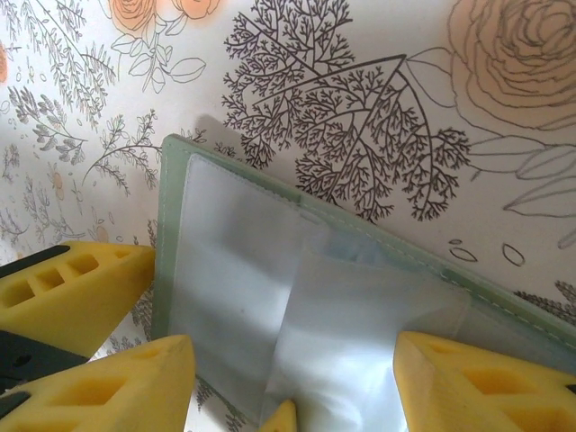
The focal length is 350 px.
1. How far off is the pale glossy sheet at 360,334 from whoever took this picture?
approx. 9.8 centimeters
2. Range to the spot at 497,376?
approx. 7.1 centimeters
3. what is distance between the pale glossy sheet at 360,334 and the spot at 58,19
approx. 21.3 centimeters
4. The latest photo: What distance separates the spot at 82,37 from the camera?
approx. 17.0 centimeters
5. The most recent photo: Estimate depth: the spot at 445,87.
approx. 8.0 centimeters
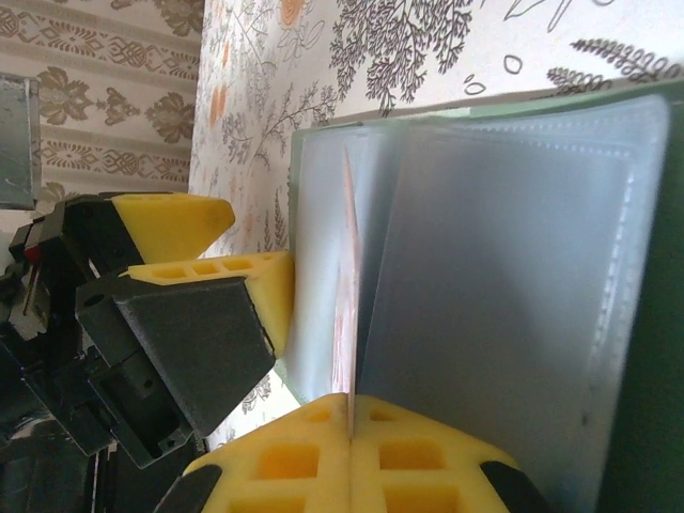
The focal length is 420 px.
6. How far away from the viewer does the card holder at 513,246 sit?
approx. 7.8 centimeters
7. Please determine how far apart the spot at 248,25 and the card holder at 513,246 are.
approx. 28.1 centimeters
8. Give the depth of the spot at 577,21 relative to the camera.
approx. 7.1 centimeters
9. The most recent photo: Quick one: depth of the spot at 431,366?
approx. 9.8 centimeters
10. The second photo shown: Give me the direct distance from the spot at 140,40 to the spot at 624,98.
approx. 62.1 centimeters
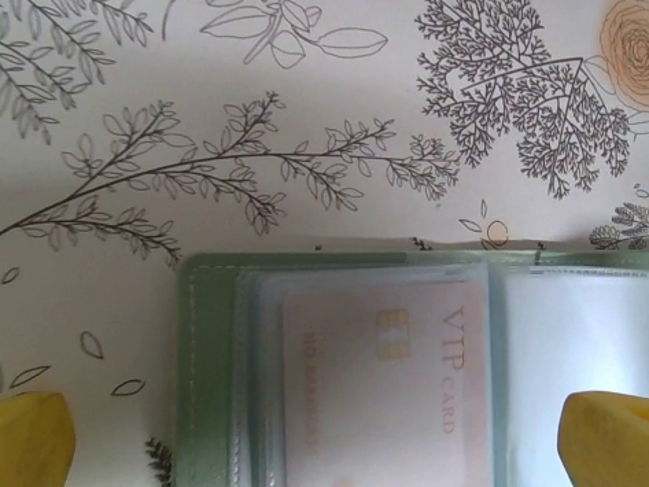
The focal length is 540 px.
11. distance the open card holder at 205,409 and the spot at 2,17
approx. 9.7 centimeters
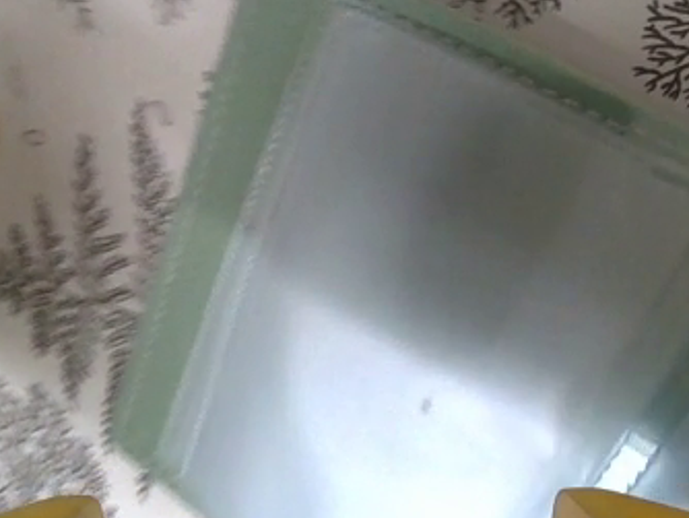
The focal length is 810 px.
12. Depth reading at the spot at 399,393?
approx. 13.4 centimeters
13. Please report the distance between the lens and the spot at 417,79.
approx. 11.9 centimeters
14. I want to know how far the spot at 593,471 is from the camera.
approx. 11.8 centimeters
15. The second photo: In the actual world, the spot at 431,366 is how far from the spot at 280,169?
approx. 14.0 centimeters
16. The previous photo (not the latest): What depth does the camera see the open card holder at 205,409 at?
approx. 12.5 centimeters
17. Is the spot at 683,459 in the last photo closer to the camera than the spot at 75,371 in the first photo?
no
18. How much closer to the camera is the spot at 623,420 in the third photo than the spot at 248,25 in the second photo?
20.5 centimeters
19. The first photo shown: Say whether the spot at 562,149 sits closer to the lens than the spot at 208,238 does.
yes
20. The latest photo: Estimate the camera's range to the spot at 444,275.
approx. 12.6 centimeters
